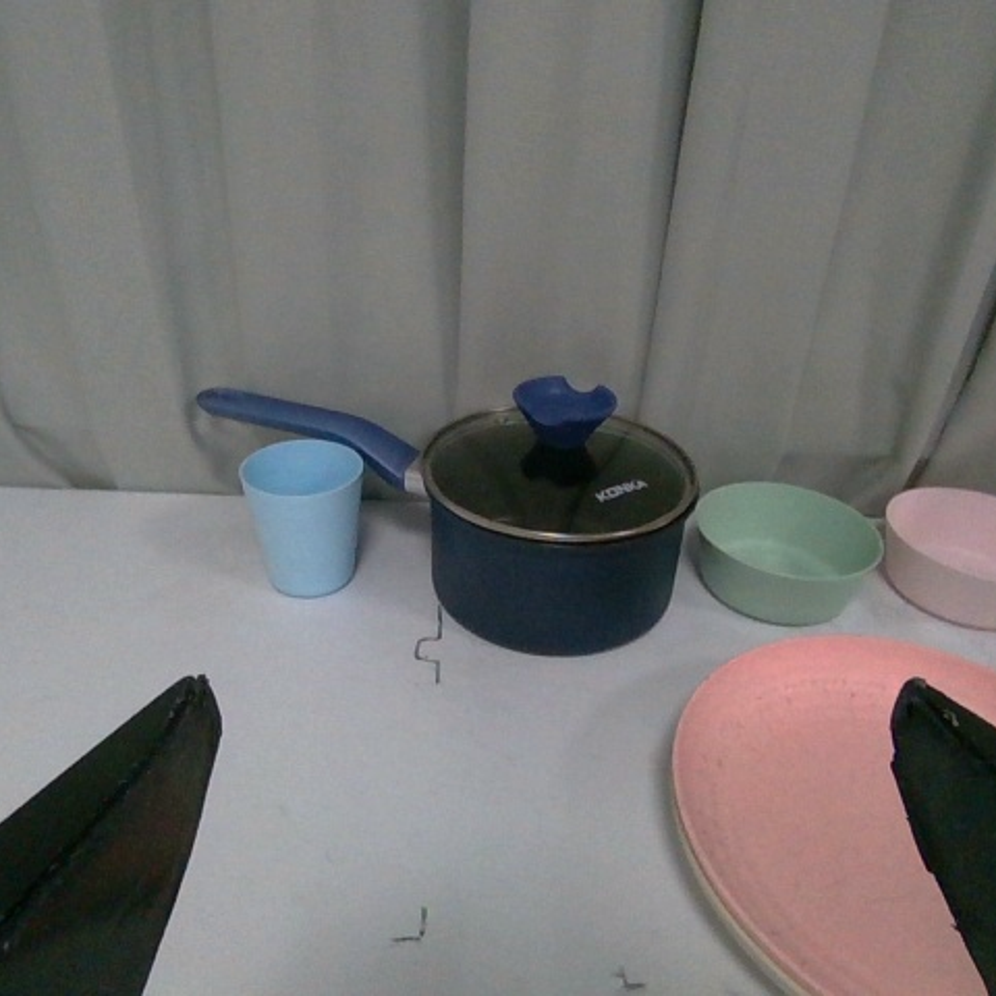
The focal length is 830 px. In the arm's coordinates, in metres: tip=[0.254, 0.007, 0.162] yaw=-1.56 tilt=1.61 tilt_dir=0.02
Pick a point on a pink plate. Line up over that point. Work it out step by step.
Pink plate: pixel (791, 814)
Spot straight below the gripper: below the picture
Offset right in the picture: about 0.157 m
Offset up in the picture: about 0.199 m
Picture right, in the arm's axes = (cos(yaw), sin(yaw)) = (cos(-1.56), sin(-1.56)) = (0.011, -1.000)
Picture up, in the arm's axes = (-sin(yaw), cos(yaw)) = (1.000, 0.011)
Move = offset right * picture right + offset up * picture up = 0.157 * (0.011, -1.000) + 0.199 * (1.000, 0.011) = (0.201, -0.155) m
New position = tip + move = (0.254, 0.007) + (0.201, -0.155) = (0.455, -0.148) m
Length of the move = sqrt(0.201^2 + (-0.155)^2) = 0.254 m
Lined up to begin with (within 0.02 m)? 0.254 >= 0.02, so no
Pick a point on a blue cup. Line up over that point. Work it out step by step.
Blue cup: pixel (293, 517)
Spot straight below the gripper: below the picture
Offset right in the picture: about -0.103 m
Offset up in the picture: about 0.358 m
Picture right, in the arm's axes = (cos(yaw), sin(yaw)) = (cos(-1.56), sin(-1.56)) = (0.011, -1.000)
Picture up, in the arm's axes = (-sin(yaw), cos(yaw)) = (1.000, 0.011)
Move = offset right * picture right + offset up * picture up = -0.103 * (0.011, -1.000) + 0.358 * (1.000, 0.011) = (0.357, 0.107) m
New position = tip + move = (0.254, 0.007) + (0.357, 0.107) = (0.611, 0.114) m
Length of the move = sqrt(0.357^2 + 0.107^2) = 0.373 m
Lined up to begin with (within 0.02 m)? 0.373 >= 0.02, so no
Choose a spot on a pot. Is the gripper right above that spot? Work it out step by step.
Pot: pixel (590, 561)
Spot straight below the gripper: below the picture
Offset right in the picture: about 0.067 m
Offset up in the picture: about 0.309 m
Picture right, in the arm's axes = (cos(yaw), sin(yaw)) = (cos(-1.56), sin(-1.56)) = (0.011, -1.000)
Picture up, in the arm's axes = (-sin(yaw), cos(yaw)) = (1.000, 0.011)
Move = offset right * picture right + offset up * picture up = 0.067 * (0.011, -1.000) + 0.309 * (1.000, 0.011) = (0.310, -0.064) m
New position = tip + move = (0.254, 0.007) + (0.310, -0.064) = (0.564, -0.057) m
Length of the move = sqrt(0.310^2 + (-0.064)^2) = 0.317 m
Lined up (within 0.02 m)? 0.317 >= 0.02, so no
